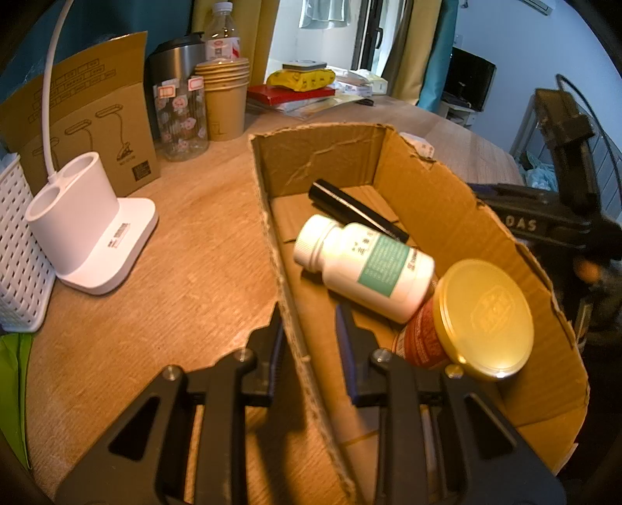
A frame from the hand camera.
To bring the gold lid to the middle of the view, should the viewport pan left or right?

right

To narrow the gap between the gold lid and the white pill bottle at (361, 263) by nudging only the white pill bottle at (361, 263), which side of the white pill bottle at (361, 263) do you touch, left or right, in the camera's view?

left

